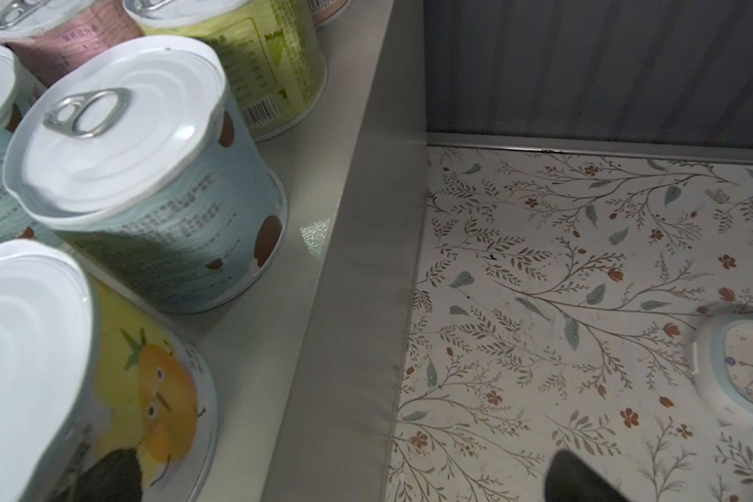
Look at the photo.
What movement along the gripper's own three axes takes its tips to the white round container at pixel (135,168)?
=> 5.8 centimeters to the left, 5.0 centimeters up and 5.5 centimeters forward in the gripper frame.
